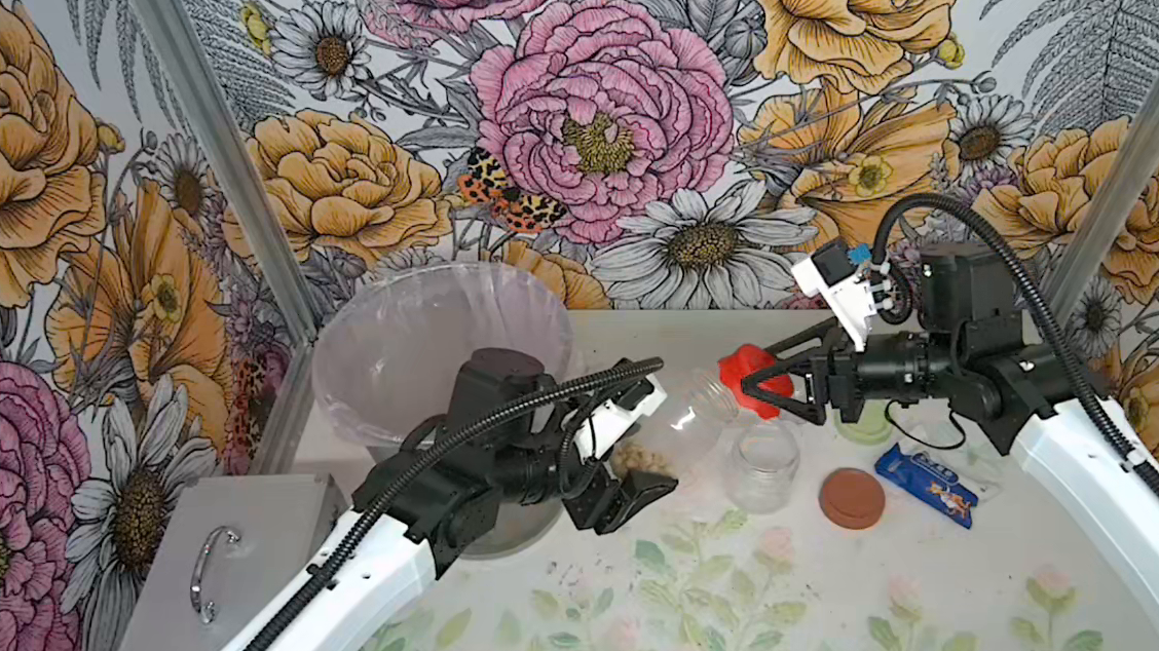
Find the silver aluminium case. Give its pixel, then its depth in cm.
(219, 539), 77.7 cm
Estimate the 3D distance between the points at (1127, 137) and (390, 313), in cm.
97.2
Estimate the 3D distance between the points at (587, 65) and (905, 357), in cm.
56.6
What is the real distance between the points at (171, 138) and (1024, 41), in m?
1.027
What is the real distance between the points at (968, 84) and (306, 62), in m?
0.822
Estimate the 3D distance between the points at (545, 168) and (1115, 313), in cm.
83.0
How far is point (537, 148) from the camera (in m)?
1.046
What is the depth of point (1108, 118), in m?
1.022
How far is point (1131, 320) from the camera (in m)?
1.080
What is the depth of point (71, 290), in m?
0.764
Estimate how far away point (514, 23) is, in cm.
92.0
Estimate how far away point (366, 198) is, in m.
1.108
